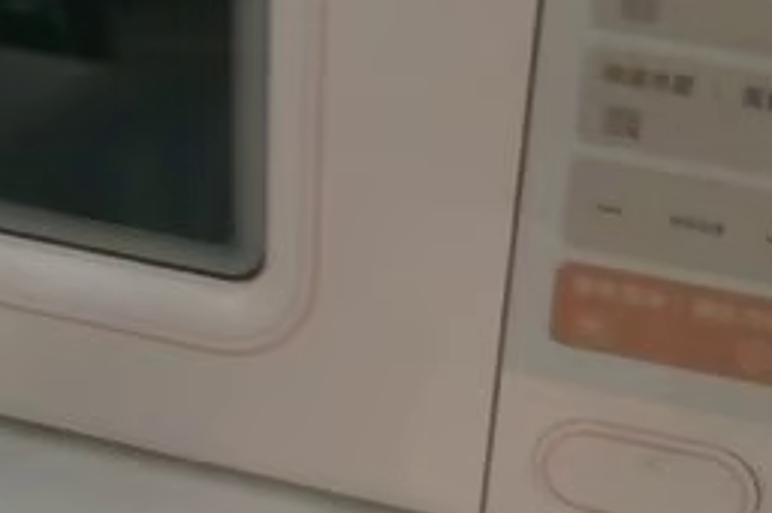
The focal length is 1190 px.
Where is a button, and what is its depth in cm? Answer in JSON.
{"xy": [646, 475], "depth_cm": 29.9}
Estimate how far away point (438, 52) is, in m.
0.26
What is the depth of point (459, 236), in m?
0.28
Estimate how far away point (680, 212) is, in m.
0.27
